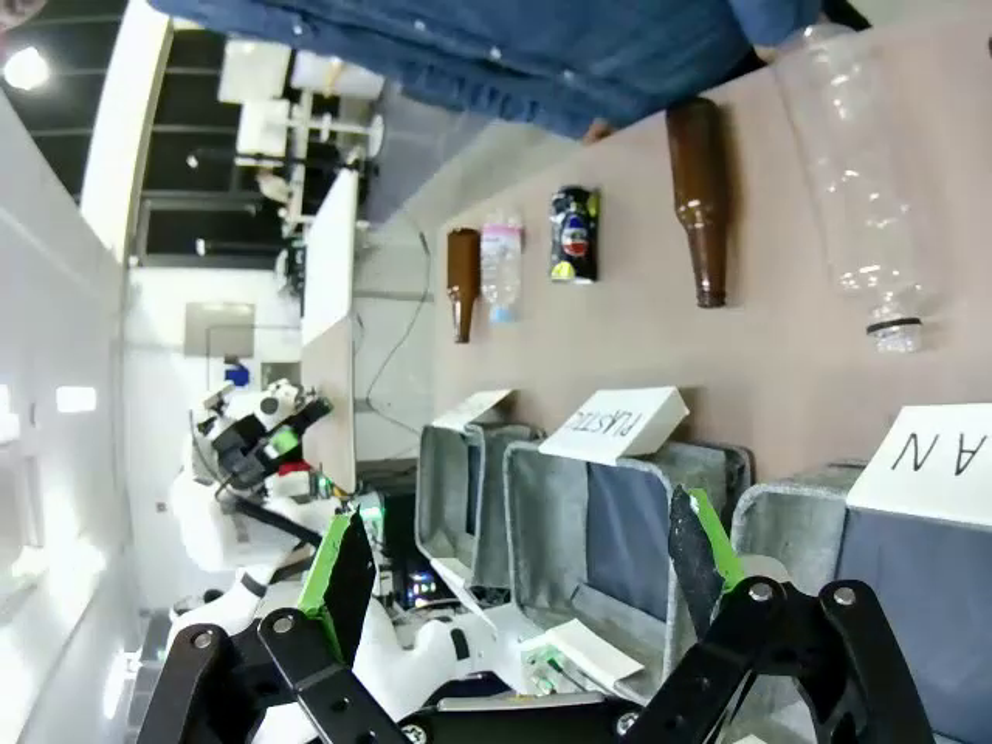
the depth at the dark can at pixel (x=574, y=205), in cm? 63.0
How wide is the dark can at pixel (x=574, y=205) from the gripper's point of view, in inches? 2.1
